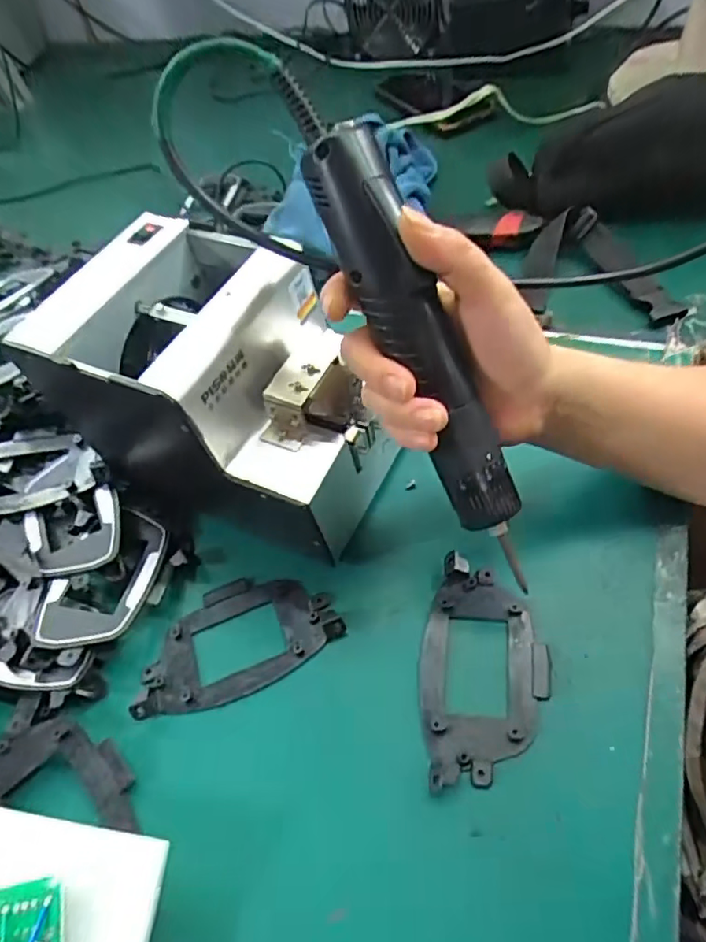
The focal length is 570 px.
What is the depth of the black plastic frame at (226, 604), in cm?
34.5
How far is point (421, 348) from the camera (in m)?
0.26
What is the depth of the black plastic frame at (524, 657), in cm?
31.8
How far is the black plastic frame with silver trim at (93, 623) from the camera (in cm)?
36.3
